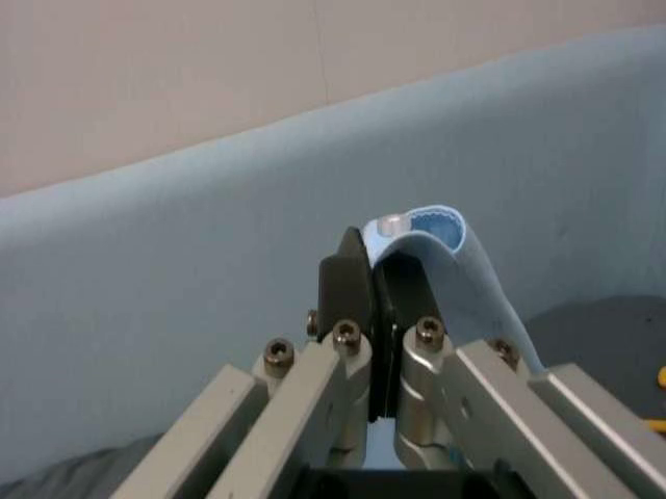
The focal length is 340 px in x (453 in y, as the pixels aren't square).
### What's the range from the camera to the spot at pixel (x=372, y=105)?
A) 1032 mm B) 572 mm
B

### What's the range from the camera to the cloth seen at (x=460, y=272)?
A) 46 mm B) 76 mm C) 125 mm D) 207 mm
C

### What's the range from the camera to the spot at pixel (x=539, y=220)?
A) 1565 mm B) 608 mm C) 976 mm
B

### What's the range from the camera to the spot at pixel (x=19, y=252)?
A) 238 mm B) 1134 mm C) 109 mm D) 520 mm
D

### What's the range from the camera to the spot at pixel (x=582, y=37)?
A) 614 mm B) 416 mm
A

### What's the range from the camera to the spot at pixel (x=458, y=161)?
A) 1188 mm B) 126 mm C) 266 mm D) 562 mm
D

